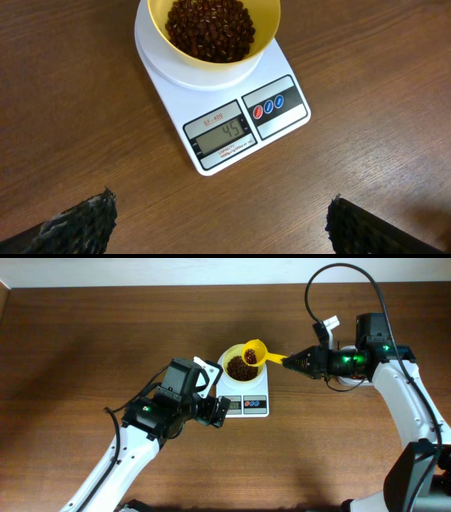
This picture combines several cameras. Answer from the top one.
<question>Tell me whether the scale at pixel (176, 98) is left or right of the end effector.</question>
<answer>left</answer>
